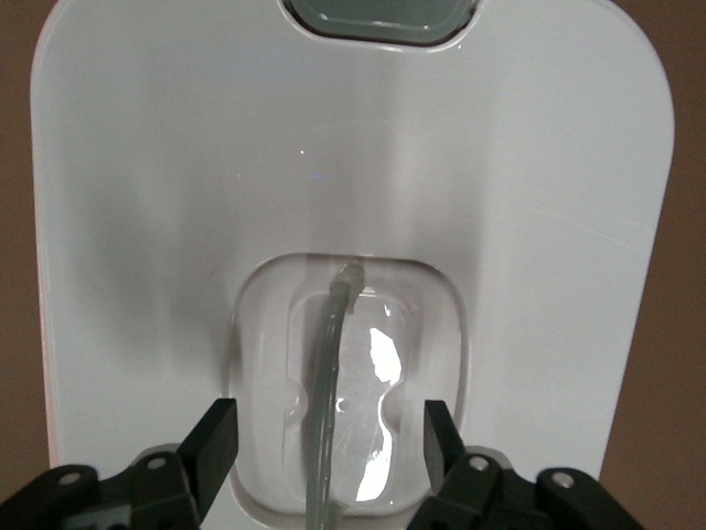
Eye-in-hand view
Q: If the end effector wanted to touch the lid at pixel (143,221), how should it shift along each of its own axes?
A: left by 3.0 inches, then up by 3.2 inches, then forward by 0.7 inches
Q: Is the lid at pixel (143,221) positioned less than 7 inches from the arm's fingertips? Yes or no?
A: yes
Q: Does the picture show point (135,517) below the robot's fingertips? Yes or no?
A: yes
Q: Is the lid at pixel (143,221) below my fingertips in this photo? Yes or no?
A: no
